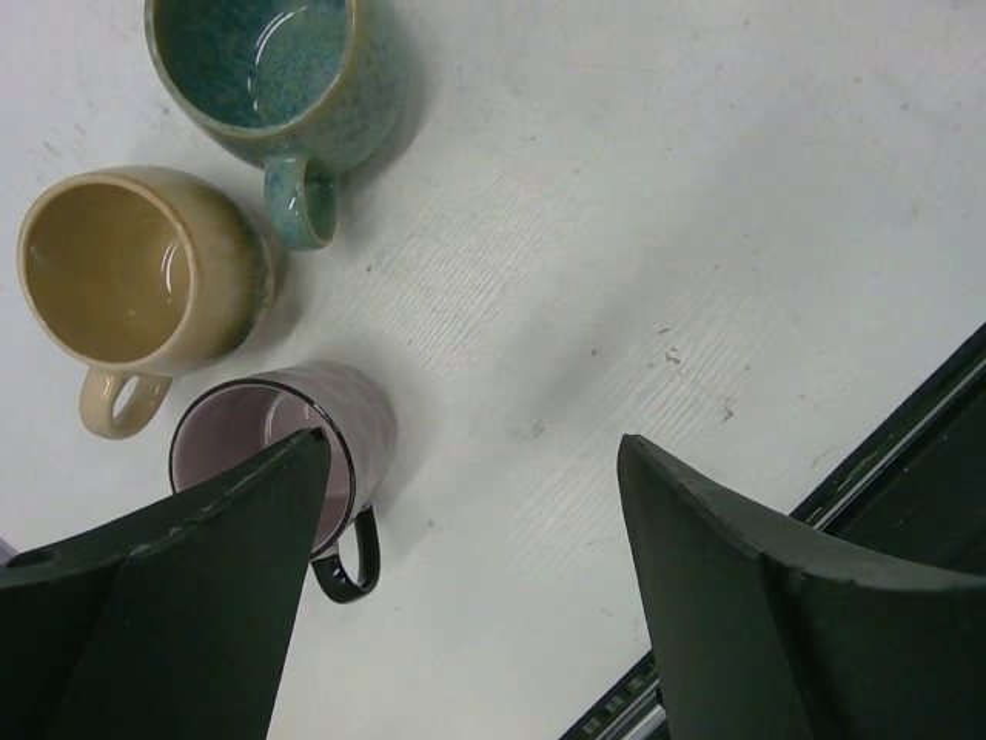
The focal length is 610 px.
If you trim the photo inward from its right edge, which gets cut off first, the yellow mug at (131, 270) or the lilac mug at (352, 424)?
The lilac mug.

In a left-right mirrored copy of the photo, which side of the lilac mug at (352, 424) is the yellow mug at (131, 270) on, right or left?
Right.

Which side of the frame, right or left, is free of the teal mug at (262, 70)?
Right.

